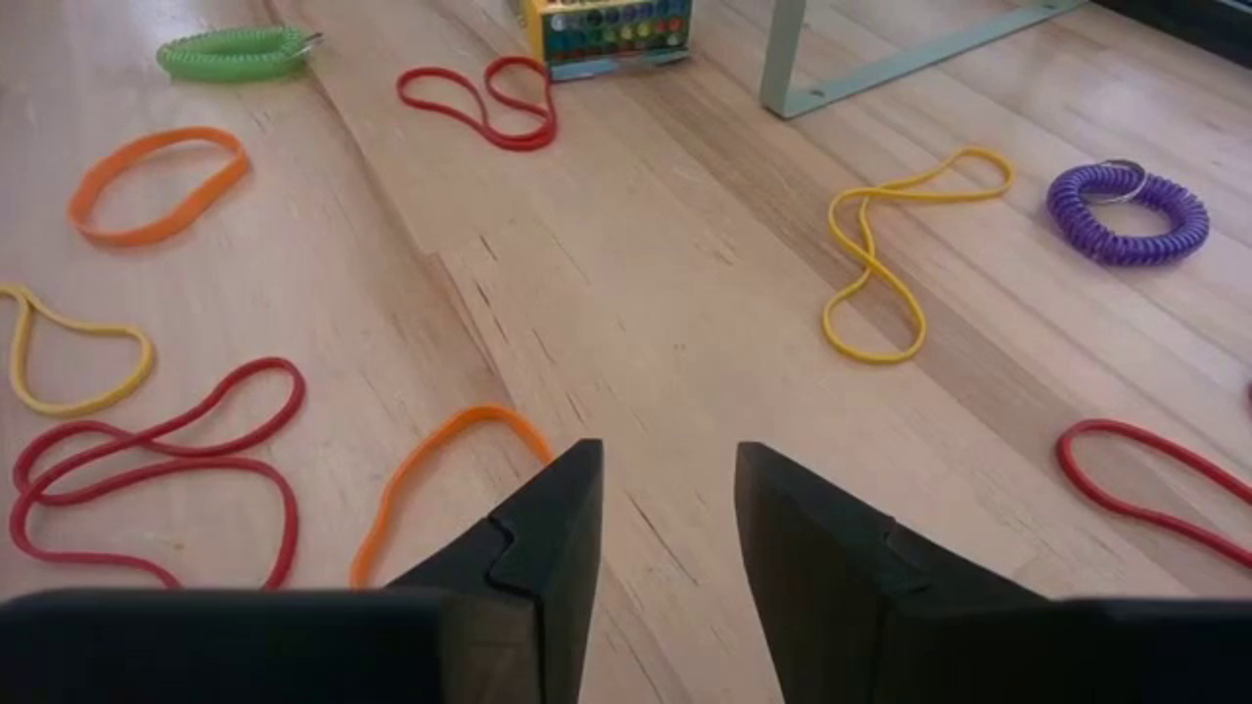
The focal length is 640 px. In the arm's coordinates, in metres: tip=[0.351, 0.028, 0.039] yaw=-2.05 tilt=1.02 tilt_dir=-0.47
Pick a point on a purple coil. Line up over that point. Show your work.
Purple coil: at (1116, 251)
Spot straight below the gripper: (668, 574)
Gap right in the image ≈ 0.159 m
Gap up in the image ≈ 0.110 m
Image right, in the arm's axes = (cos(yaw), sin(yaw)) = (cos(-2.05), sin(-2.05)) = (-0.461, -0.887)
Image up, in the arm's axes = (-sin(yaw), cos(yaw)) = (0.887, -0.461)
Move = gap right * image right + gap up * image up = 0.159 * (-0.461, -0.887) + 0.110 * (0.887, -0.461) = (0.024, -0.192) m
Target = tip + move = (0.351, 0.028) + (0.024, -0.192) = (0.375, -0.164) m
Distance to move = sqrt(0.024^2 + (-0.192)^2) = 0.193 m
Lined up already (within 0.02 m)? 0.193 >= 0.02, so no
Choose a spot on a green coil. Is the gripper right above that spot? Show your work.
Green coil: at (241, 55)
Spot straight below the gripper: (668, 574)
Gap right in the image ≈ -0.192 m
Gap up in the image ≈ 0.241 m
Image right, in the arm's axes = (cos(yaw), sin(yaw)) = (cos(-2.05), sin(-2.05)) = (-0.461, -0.887)
Image up, in the arm's axes = (-sin(yaw), cos(yaw)) = (0.887, -0.461)
Move = gap right * image right + gap up * image up = -0.192 * (-0.461, -0.887) + 0.241 * (0.887, -0.461) = (0.302, 0.059) m
Target = tip + move = (0.351, 0.028) + (0.302, 0.059) = (0.653, 0.087) m
Distance to move = sqrt(0.302^2 + 0.059^2) = 0.308 m
Lined up (within 0.02 m)? 0.308 >= 0.02, so no
